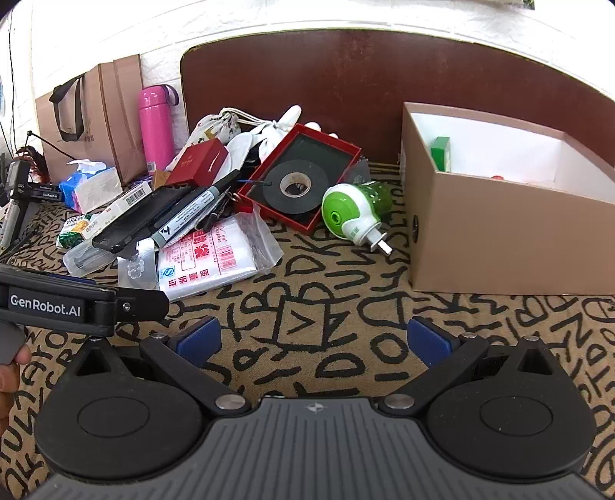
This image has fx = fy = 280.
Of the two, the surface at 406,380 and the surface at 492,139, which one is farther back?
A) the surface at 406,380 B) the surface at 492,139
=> B
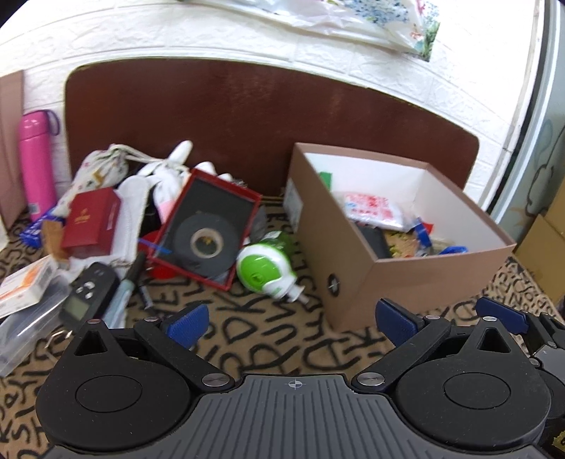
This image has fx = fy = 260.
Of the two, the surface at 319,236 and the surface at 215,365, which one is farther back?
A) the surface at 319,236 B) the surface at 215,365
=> A
